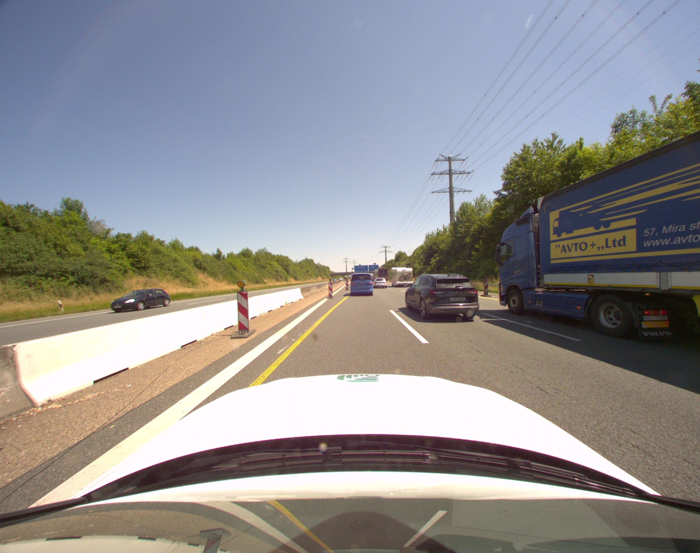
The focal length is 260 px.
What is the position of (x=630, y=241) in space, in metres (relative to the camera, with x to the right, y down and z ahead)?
(6.12, -0.73, 5.82)

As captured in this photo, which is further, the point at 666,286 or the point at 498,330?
the point at 498,330

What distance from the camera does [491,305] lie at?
13.2 m

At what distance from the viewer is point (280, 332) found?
7.26 m

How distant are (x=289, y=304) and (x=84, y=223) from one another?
133 feet

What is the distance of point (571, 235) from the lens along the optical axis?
743cm

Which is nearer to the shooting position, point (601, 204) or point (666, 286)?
point (666, 286)

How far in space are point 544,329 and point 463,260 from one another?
1573 inches

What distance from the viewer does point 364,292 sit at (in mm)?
21932

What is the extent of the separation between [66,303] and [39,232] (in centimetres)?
758

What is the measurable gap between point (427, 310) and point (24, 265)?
31.0 m

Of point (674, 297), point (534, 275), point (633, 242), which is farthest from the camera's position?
point (534, 275)

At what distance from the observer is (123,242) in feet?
106

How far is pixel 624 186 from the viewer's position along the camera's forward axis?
5953 mm

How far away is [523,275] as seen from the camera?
9630 millimetres

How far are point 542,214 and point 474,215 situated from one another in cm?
4061

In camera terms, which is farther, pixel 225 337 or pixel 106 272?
pixel 106 272

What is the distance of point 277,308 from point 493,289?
1897 cm

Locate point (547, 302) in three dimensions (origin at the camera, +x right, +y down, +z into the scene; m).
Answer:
(6.25, 0.89, 8.51)

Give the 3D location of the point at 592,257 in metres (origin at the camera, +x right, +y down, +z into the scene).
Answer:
(6.14, -0.44, 6.77)

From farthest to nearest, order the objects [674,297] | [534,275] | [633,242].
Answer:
[534,275], [674,297], [633,242]

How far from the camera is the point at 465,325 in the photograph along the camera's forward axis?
7.86 metres

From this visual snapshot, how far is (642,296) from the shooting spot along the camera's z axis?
18.8ft
